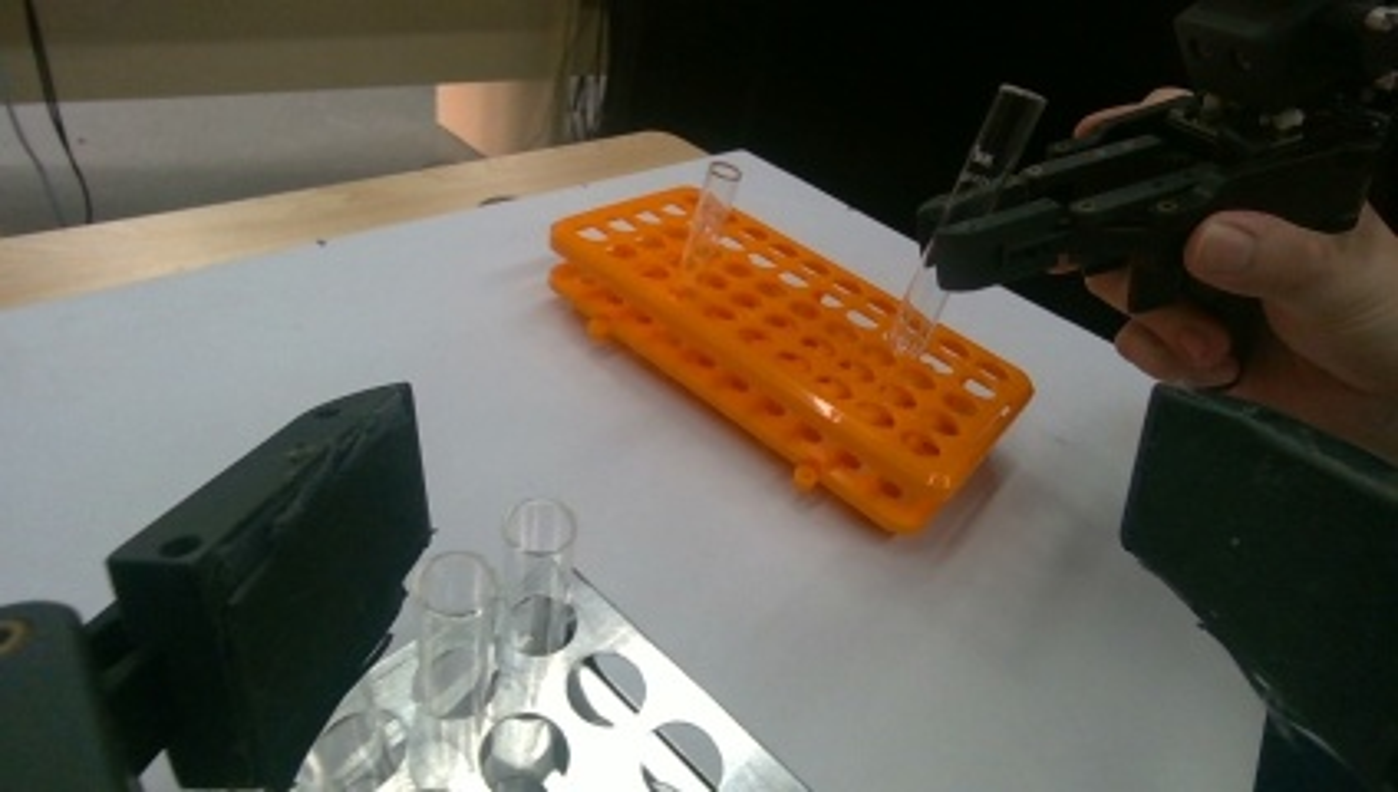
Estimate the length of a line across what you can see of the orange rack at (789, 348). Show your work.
True size ≈ 24.3 cm
Edges: (554, 224), (978, 467)
Size in pixels = √((978 - 554)² + (467 - 224)²) = 489 px
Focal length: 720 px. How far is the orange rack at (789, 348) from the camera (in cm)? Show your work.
Depth = focal length · true size / size in pixels = 720 · 24.3 / 489 = 35.8 cm
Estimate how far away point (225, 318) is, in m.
0.345
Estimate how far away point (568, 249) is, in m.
0.376
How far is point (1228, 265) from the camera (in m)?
0.215
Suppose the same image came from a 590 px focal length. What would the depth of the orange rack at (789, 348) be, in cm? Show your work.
Depth = focal length · true size / size in pixels = 590 · 24.3 / 489 = 29.3 cm
